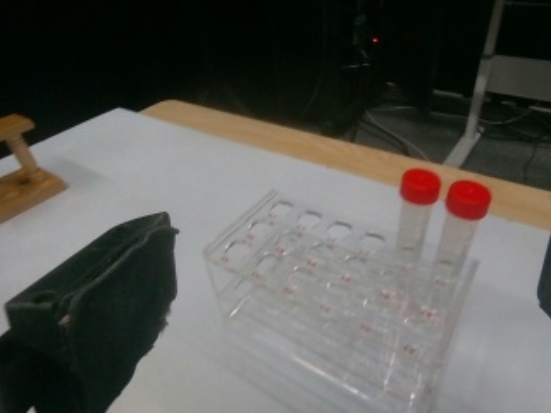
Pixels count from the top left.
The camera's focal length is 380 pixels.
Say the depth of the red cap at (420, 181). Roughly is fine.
It's roughly 8 inches from the lens.
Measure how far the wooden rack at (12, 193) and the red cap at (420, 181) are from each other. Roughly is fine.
Best guess: 17 inches.
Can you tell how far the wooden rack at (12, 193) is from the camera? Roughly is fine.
That's 16 inches.
